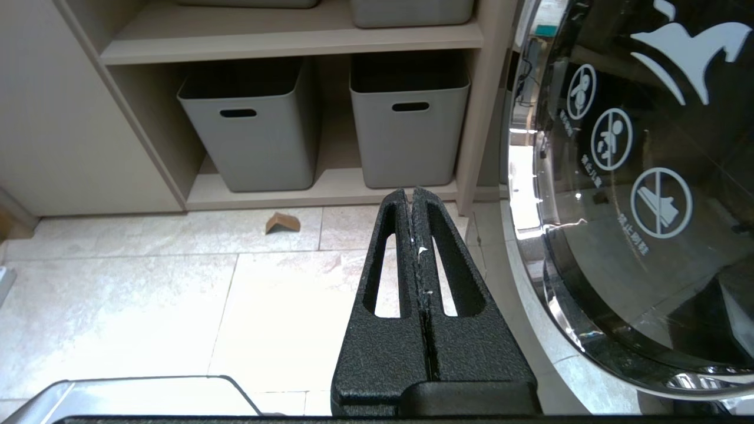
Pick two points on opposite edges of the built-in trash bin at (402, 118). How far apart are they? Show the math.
Physical size ~ 23.8 cm
Edge pixels: (355, 121), (463, 116)
Size in pixels = sqrt((463 - 355)**2 + (121 - 116)**2) = 108 px
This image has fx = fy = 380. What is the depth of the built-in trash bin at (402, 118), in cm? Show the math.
Distance = focal length * physical size / size in pixels = 380 * 23.8 / 108 = 83.7 cm
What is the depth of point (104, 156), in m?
0.865
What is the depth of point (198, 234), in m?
0.987
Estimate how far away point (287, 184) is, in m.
0.999
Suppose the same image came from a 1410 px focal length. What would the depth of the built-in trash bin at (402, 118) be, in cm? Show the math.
Distance = focal length * physical size / size in pixels = 1410 * 23.8 / 108 = 310.7 cm
